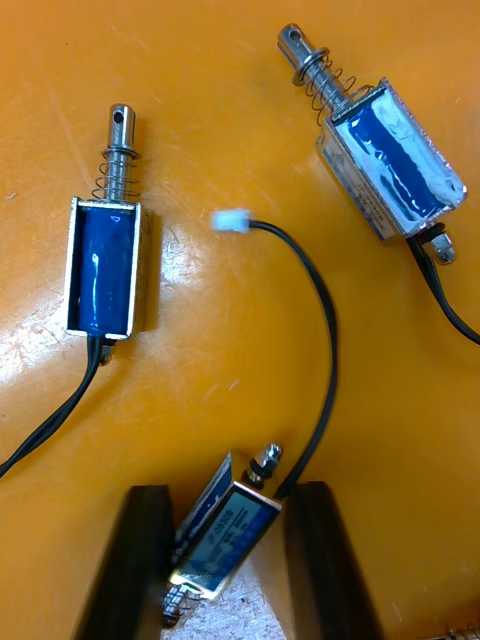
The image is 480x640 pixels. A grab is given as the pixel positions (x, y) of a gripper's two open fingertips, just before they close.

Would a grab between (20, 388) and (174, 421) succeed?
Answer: No

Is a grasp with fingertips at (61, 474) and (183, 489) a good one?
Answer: No

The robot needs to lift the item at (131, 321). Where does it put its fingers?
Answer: [[34, 256], [195, 282]]

